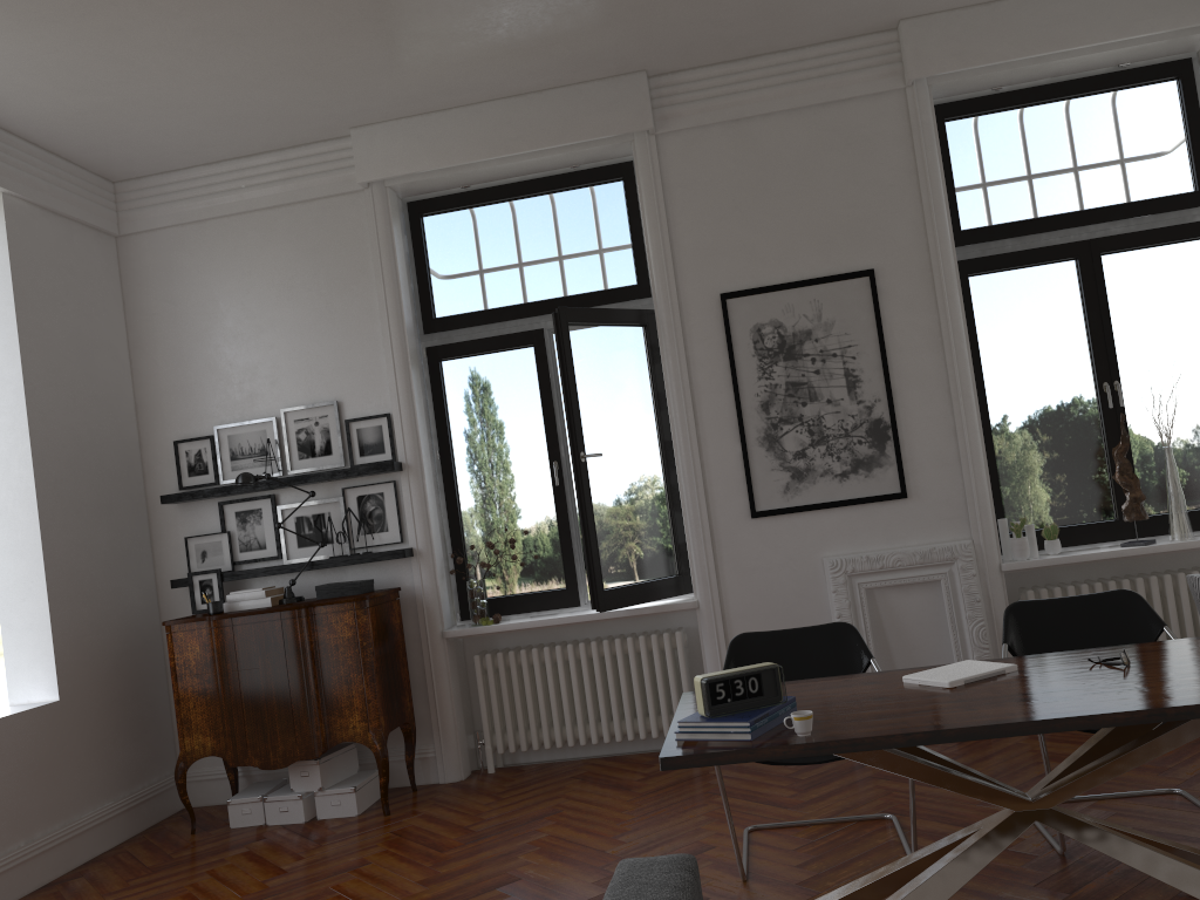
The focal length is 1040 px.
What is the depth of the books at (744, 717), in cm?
328.7
